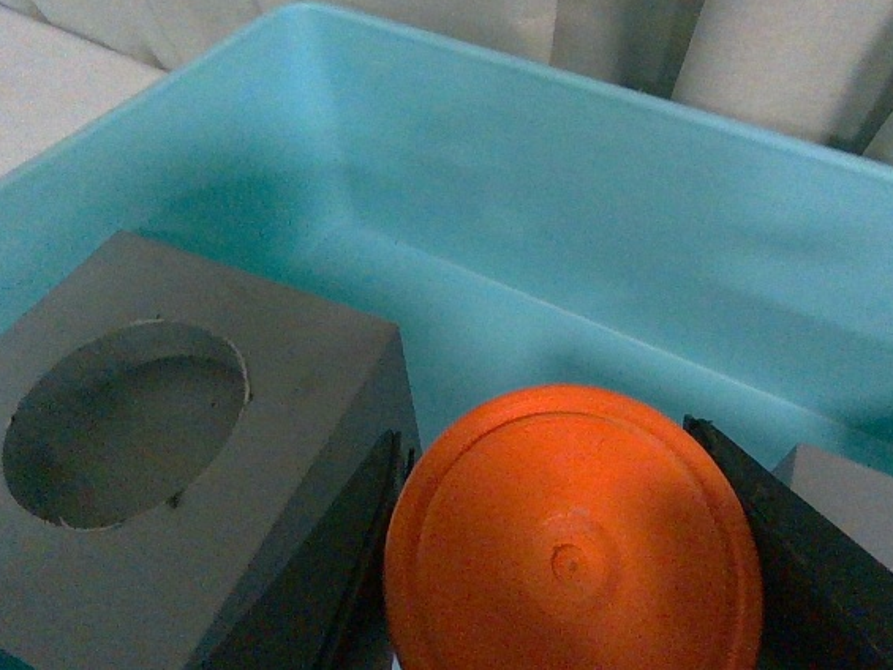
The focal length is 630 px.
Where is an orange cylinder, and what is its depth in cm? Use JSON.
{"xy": [576, 539], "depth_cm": 7.8}
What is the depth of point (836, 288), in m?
0.197
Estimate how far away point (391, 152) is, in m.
0.262
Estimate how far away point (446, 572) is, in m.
0.076
